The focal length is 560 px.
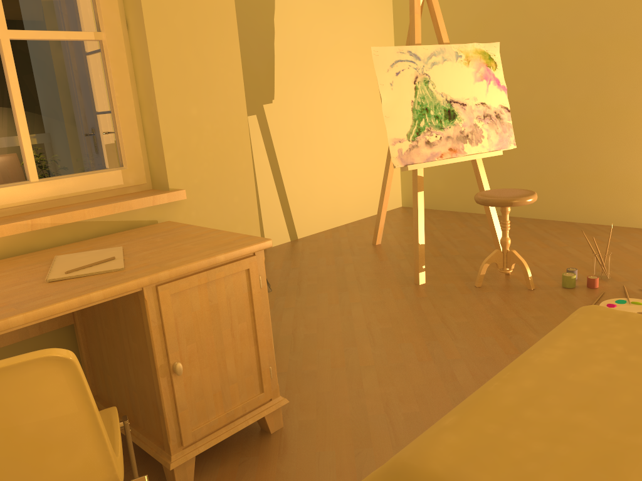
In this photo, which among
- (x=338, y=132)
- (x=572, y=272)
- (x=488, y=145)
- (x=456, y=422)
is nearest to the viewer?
(x=456, y=422)

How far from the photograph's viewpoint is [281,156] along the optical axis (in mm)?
4631

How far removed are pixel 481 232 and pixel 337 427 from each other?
2.95 meters

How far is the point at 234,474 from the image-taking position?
182 cm

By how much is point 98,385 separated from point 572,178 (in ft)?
13.0

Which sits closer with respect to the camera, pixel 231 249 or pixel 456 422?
pixel 456 422

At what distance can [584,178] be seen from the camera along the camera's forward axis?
4.51 meters

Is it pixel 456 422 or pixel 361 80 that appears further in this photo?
pixel 361 80

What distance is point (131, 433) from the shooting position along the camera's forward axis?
1.90 meters

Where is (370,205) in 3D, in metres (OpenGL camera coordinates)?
(0.49, 0.35, -5.52)

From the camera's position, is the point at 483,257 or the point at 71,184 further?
the point at 483,257

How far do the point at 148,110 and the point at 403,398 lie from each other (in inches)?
62.1

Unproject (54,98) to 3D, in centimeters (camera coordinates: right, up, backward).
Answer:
(-103, 55, -215)

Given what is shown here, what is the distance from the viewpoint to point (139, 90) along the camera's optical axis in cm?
236

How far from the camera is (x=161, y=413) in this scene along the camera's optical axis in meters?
1.71

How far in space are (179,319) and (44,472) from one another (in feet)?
2.25

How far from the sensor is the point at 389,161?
13.4ft

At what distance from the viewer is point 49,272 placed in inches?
65.2

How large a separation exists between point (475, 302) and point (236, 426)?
5.54 feet

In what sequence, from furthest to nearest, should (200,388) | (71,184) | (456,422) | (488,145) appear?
(488,145), (71,184), (200,388), (456,422)

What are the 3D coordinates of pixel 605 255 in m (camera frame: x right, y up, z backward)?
(1.65, -0.09, -3.23)

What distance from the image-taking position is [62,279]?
5.25 ft

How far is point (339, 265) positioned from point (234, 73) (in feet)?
5.93
